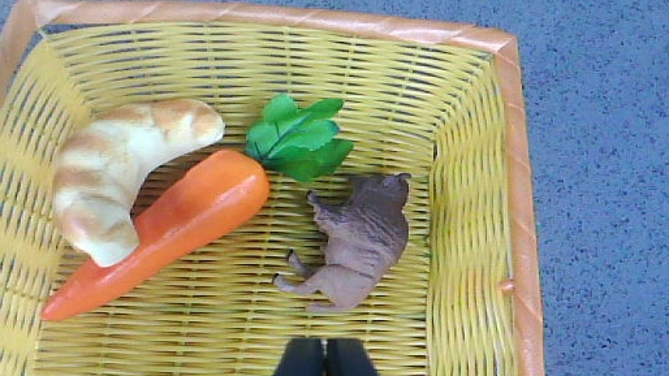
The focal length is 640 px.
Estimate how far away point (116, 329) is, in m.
0.356
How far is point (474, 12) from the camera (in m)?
0.456
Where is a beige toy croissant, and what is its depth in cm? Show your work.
Location: (107, 160)
Opposite edges: (66, 239), (174, 100)
Apparent size = √((174 - 66)² + (239 - 100)²) = 176 px
Actual size ≈ 10.0 cm
Depth = focal length × actual size / apparent size = 640 × 10.0 / 176 = 36.4 cm
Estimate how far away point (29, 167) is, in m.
0.352
